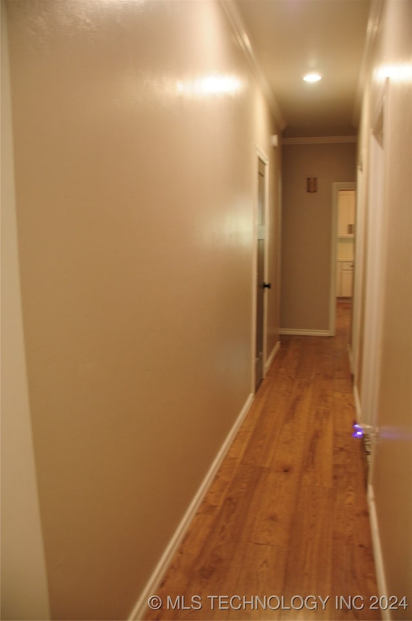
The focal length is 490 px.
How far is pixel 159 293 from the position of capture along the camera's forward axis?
6.18 feet

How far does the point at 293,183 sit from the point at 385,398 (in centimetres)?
542

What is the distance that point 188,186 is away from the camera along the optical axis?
7.33 ft

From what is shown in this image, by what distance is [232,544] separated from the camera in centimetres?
227

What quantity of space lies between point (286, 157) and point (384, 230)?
16.2 feet

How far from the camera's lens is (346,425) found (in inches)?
147

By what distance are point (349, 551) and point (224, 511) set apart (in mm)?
648

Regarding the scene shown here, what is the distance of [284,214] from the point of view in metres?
7.04

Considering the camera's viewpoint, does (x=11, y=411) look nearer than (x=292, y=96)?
Yes

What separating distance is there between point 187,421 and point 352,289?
3823 mm

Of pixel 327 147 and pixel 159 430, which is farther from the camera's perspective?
pixel 327 147

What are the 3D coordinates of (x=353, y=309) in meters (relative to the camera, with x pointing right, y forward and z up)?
(1.58, 5.25, 0.01)

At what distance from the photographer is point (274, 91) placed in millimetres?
4832

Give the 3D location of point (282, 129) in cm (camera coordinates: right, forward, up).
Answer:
(99, 630, 233)

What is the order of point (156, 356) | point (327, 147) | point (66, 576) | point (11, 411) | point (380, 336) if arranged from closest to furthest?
point (11, 411) < point (66, 576) < point (156, 356) < point (380, 336) < point (327, 147)

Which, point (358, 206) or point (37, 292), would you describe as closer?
point (37, 292)

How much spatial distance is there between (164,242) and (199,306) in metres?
0.62

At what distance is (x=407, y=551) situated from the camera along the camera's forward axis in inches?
53.4

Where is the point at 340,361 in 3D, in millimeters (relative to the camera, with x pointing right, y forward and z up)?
(1553, 5672, -588)

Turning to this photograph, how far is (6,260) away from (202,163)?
161cm

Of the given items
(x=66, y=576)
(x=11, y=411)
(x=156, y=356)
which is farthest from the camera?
(x=156, y=356)

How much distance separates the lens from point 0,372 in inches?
41.3

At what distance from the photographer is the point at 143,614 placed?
1.81 metres
